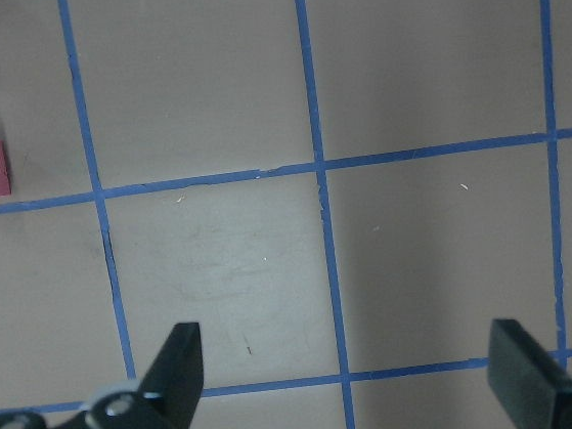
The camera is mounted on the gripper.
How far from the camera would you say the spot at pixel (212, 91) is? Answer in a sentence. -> It's about 49.9 cm away.
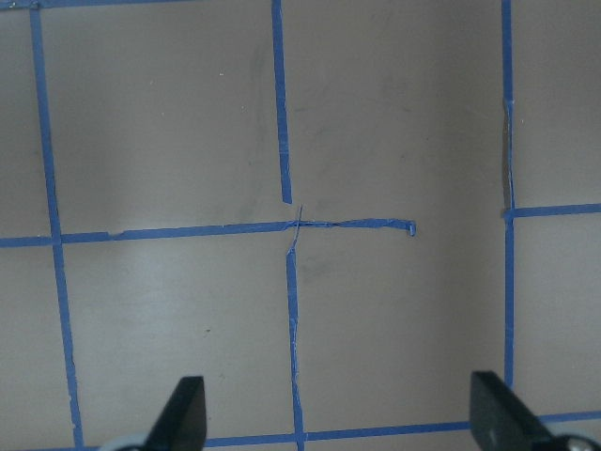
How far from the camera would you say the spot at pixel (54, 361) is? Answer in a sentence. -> It's about 47.1 cm away.
